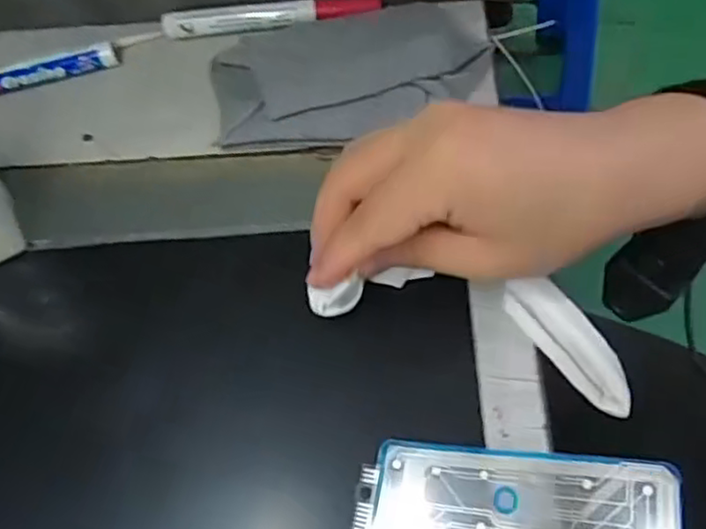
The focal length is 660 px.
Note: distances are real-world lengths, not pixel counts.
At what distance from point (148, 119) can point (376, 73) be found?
24.9cm

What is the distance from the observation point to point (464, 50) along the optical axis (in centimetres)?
37.8

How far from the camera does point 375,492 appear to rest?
264 millimetres

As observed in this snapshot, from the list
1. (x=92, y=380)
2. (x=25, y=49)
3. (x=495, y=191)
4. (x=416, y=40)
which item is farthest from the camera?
(x=25, y=49)

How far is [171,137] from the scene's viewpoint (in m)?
0.556

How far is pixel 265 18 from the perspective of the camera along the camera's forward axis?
0.419m

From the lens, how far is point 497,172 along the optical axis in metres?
0.239

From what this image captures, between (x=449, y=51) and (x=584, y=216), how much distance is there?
0.563 ft

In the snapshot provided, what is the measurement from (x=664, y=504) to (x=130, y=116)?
47.5 centimetres

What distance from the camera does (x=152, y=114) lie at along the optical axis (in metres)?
0.542

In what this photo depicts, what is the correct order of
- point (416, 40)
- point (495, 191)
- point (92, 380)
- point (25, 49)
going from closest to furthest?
point (495, 191)
point (416, 40)
point (92, 380)
point (25, 49)

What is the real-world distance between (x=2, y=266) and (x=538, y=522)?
11.35 inches

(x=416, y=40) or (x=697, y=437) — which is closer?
(x=416, y=40)

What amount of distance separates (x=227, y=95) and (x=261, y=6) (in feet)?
0.249

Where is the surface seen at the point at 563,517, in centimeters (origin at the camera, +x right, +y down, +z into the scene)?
(7.2, 8.6, 22.9)

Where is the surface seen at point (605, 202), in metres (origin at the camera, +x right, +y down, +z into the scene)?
(0.096, -0.024, 0.250)

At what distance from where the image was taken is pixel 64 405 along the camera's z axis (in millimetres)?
425

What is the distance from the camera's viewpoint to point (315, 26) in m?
0.400

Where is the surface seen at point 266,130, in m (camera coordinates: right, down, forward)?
(-0.048, -0.075, 0.364)

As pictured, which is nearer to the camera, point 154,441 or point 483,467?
point 483,467

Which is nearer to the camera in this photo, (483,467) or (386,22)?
(483,467)

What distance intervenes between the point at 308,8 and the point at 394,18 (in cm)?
5.7

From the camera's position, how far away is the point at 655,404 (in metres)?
0.466
